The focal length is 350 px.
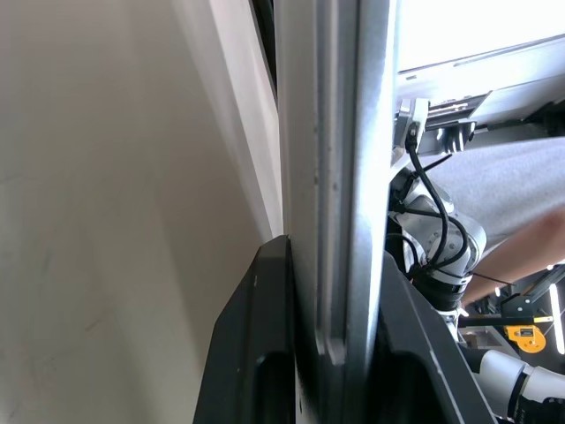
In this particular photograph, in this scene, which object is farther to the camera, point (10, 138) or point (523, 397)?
point (523, 397)

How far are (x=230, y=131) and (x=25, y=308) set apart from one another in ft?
0.580

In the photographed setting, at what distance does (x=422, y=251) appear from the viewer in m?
0.422

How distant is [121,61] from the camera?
15.4 centimetres

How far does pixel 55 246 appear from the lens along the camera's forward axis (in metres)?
0.103

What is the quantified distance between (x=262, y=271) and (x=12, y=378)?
70 millimetres

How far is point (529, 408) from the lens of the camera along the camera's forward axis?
38.9cm

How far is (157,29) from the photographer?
19.0 cm

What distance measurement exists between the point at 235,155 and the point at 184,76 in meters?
0.061

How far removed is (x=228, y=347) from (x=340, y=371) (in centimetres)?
2.0

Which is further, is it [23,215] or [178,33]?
[178,33]

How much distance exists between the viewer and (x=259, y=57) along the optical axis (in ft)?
1.148

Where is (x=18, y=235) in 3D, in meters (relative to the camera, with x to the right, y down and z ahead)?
(-0.073, 0.007, 0.094)

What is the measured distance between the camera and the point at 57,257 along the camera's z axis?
10.3cm

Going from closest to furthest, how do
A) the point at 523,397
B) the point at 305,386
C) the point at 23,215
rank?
the point at 305,386 → the point at 23,215 → the point at 523,397

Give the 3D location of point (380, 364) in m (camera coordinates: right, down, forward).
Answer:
(0.017, 0.028, 0.062)

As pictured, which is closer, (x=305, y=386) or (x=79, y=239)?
(x=305, y=386)

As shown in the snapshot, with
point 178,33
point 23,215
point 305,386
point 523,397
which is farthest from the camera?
point 523,397

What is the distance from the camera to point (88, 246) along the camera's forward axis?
4.45 inches

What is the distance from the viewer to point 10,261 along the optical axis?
91 mm

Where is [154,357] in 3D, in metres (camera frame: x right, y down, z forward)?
(-0.047, 0.053, 0.124)

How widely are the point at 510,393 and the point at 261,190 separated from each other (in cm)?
39.4

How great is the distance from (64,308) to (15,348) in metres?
0.015
